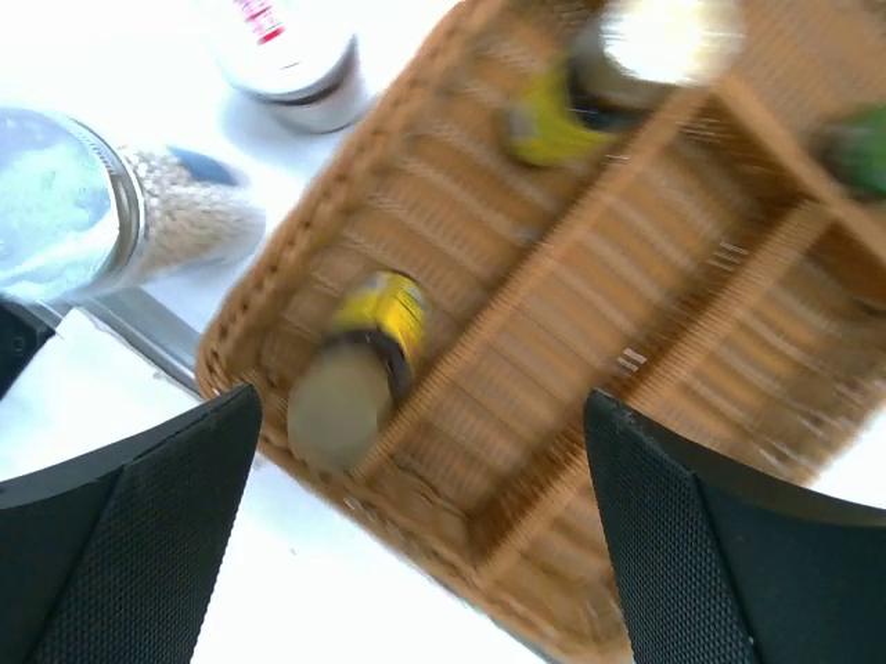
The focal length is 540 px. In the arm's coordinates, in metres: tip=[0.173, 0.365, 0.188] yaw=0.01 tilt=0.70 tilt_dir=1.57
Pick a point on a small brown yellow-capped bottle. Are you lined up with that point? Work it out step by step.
Small brown yellow-capped bottle: pixel (353, 385)
Going straight down, the gripper lands at: (430, 316)
Gap right in the picture ≈ -0.025 m
Gap up in the picture ≈ -0.008 m
Picture right, in the arm's axes = (cos(yaw), sin(yaw)) = (cos(0.01), sin(0.01)) = (1.000, 0.010)
Picture up, in the arm's axes = (-sin(yaw), cos(yaw)) = (-0.010, 1.000)
Move = gap right × picture right + gap up × picture up = -0.025 × (1.000, 0.010) + (-0.008) × (-0.010, 1.000) = (-0.025, -0.008) m
Target = tip + move = (0.173, 0.365) + (-0.025, -0.008) = (0.148, 0.357) m
Distance to move = √((-0.025)² + (-0.008)²) = 0.026 m
Lined up (within 0.02 m)? 0.026 ≥ 0.02, so no
